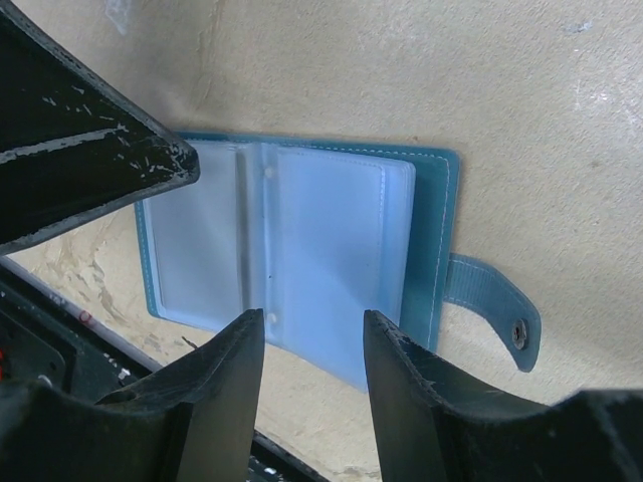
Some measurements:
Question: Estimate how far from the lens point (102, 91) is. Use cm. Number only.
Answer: 13.1

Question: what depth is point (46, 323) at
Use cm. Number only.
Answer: 28.7

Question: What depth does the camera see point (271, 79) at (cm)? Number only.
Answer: 18.2

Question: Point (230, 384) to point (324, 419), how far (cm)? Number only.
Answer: 15.7

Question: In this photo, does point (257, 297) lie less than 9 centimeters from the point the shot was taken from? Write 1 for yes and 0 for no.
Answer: 0

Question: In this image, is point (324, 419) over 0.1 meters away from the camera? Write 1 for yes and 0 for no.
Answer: 1

